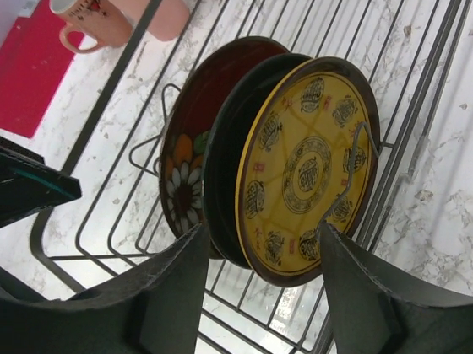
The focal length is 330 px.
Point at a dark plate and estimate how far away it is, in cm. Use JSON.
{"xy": [205, 91], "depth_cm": 19.2}
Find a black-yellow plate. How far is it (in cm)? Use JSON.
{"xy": [293, 171], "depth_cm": 21.4}
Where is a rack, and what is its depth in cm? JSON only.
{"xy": [399, 30], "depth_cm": 31.5}
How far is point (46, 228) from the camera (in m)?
0.438
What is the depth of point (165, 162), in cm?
18.6
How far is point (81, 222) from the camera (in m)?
0.414
